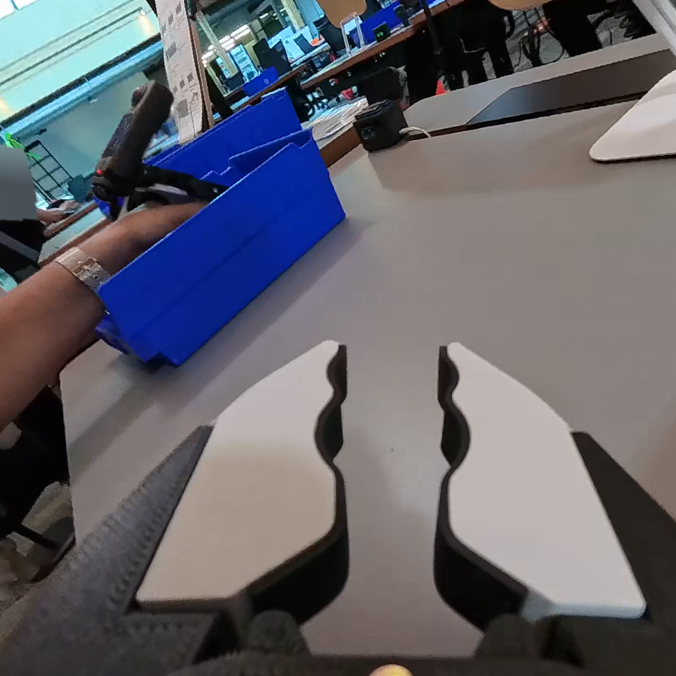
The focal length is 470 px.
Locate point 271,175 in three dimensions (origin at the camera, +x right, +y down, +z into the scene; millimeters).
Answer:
(-61, -164, 506)

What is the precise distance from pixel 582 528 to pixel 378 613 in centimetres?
13.5

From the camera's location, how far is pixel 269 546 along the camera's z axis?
7.0 centimetres

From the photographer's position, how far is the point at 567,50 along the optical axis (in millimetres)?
2099

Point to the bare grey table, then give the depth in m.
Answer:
(621, 299), 0.234 m

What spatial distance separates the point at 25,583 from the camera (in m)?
1.594

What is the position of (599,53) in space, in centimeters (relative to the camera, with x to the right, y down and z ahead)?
(33.0, -35.0, 57.0)

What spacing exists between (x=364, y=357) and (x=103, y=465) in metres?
0.243

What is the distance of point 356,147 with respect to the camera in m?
0.849

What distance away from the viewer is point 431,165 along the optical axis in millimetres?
572

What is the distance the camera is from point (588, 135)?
1.346ft

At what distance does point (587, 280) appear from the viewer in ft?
0.850

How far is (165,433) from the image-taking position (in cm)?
39.1

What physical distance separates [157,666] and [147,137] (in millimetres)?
544

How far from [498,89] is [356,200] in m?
0.286
